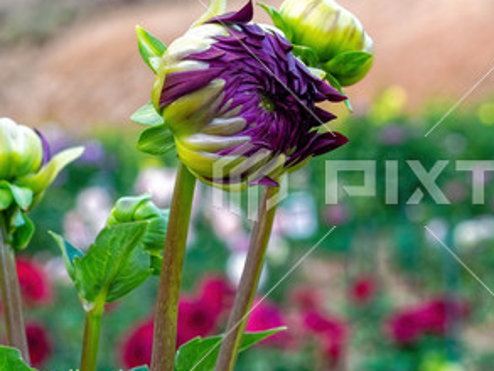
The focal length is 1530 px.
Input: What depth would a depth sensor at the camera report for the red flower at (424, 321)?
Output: around 217.7 cm
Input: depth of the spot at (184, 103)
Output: around 38.1 cm
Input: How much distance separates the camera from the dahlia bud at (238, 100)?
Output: around 37.5 cm
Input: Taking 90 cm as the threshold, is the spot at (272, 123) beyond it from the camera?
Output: no
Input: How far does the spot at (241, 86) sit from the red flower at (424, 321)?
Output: around 181.5 cm
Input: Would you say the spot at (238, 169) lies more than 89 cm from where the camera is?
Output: no
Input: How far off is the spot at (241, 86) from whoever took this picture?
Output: around 37.6 cm
